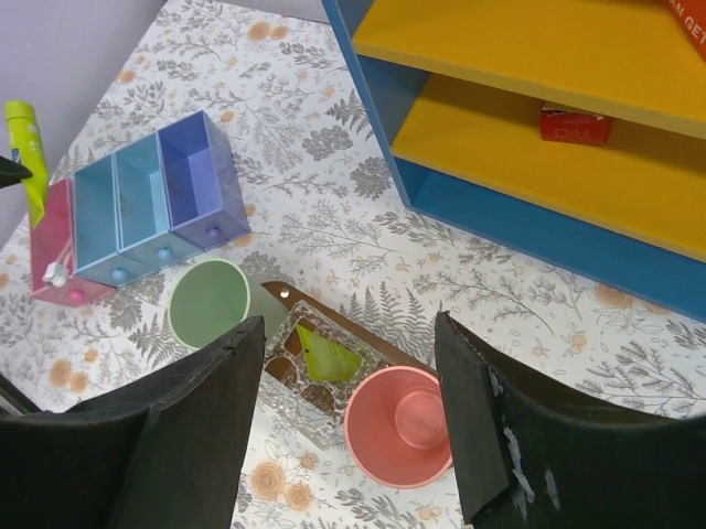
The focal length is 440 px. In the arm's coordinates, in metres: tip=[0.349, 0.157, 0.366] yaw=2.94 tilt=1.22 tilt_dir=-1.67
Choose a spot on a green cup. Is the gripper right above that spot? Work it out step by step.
Green cup: at (214, 297)
Where the gripper would land: (423, 376)
Error right in the image ≈ -0.223 m
Error up in the image ≈ 0.092 m
Image right, in the arm's axes = (cos(yaw), sin(yaw)) = (cos(2.94), sin(2.94)) = (-0.980, 0.200)
Image up, in the arm's axes = (-sin(yaw), cos(yaw)) = (-0.200, -0.980)
Move = error right × image right + error up × image up = -0.223 × (-0.980, 0.200) + 0.092 × (-0.200, -0.980) = (0.200, -0.135) m
Goal = tip + move = (0.349, 0.157) + (0.200, -0.135) = (0.549, 0.022) m
Length of the move = √(0.200² + (-0.135)²) = 0.241 m
Lined up (within 0.02 m)? 0.241 ≥ 0.02, so no
